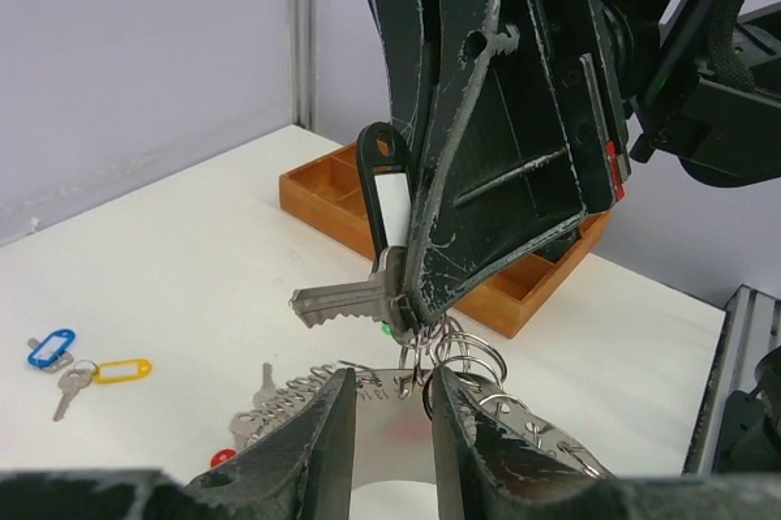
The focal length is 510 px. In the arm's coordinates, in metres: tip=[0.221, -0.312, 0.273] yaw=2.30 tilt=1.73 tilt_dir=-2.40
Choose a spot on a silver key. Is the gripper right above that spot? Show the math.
Silver key: at (74, 378)
Spot straight below the gripper: (392, 377)
Offset right in the image ≈ -0.260 m
Offset up in the image ≈ 0.196 m
Image right, in the arm's axes = (cos(yaw), sin(yaw)) = (cos(2.30), sin(2.30)) = (-0.666, 0.746)
Image up, in the arm's axes = (-sin(yaw), cos(yaw)) = (-0.746, -0.666)
Move = offset right × image right + offset up × image up = -0.260 × (-0.666, 0.746) + 0.196 × (-0.746, -0.666) = (0.027, -0.324) m
New position = tip + move = (0.221, -0.312) + (0.027, -0.324) = (0.248, -0.636) m
Length of the move = √(0.027² + (-0.324)²) = 0.325 m
Lined up (within 0.02 m)? 0.325 ≥ 0.02, so no
